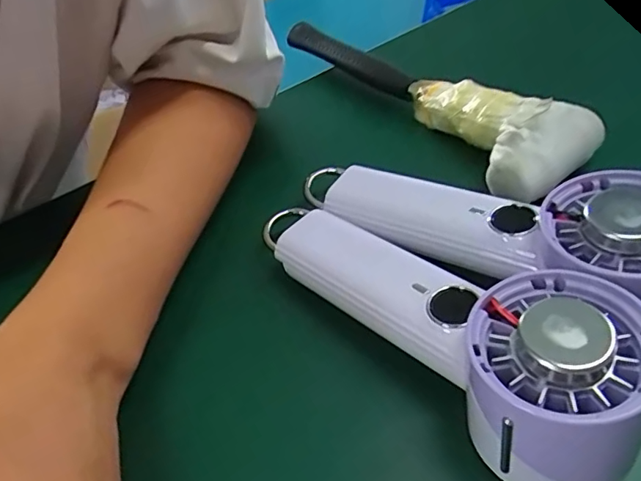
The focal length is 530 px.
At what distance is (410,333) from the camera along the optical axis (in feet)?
0.73

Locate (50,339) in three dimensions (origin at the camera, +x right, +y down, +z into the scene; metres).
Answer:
(-0.108, 0.040, 0.210)

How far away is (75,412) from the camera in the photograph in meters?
0.20

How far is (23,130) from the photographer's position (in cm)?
27.2

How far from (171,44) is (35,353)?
0.574 feet

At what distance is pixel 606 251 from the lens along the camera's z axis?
0.693 ft

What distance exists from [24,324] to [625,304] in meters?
0.23

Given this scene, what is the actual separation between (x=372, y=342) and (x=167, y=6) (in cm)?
18.7

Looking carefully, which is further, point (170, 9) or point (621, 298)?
point (170, 9)

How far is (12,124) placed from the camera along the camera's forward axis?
265 mm

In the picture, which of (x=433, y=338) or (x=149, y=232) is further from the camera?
(x=149, y=232)

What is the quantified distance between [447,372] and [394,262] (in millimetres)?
59

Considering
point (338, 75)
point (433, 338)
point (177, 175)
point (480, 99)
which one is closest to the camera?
point (433, 338)

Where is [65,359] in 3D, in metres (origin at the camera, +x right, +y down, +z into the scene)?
(-0.100, 0.047, 0.206)

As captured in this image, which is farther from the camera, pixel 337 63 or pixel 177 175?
pixel 337 63

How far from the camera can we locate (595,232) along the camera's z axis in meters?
0.21

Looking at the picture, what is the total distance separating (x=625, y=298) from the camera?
0.19 meters

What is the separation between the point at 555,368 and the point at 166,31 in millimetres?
228

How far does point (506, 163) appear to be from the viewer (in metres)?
0.29

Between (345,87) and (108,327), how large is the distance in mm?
255

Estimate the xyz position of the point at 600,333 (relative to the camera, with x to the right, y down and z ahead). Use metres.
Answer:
(0.092, 0.030, 0.173)

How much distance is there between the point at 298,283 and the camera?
0.28 meters

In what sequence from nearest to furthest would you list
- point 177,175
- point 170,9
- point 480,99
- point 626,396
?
1. point 626,396
2. point 170,9
3. point 177,175
4. point 480,99
